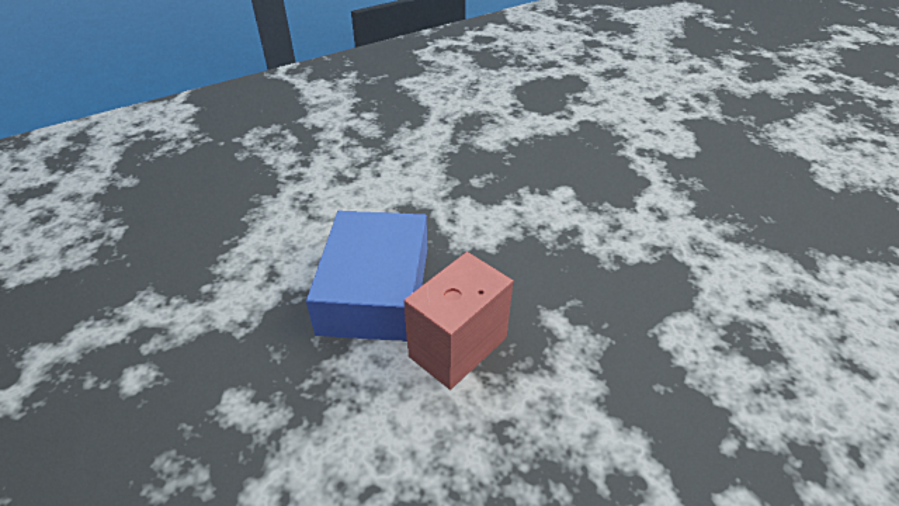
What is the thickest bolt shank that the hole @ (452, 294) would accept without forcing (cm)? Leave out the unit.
1.2
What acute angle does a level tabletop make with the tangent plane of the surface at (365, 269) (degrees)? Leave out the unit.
0
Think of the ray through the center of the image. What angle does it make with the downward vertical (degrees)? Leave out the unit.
46
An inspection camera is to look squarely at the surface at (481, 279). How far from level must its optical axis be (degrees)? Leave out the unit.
90
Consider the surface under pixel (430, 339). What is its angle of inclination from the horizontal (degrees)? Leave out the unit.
90
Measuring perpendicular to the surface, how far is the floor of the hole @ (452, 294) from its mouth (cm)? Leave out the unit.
0.3
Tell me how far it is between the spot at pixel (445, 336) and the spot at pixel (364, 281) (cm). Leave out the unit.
9.4
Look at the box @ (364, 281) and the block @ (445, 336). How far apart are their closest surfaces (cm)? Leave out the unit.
0.7
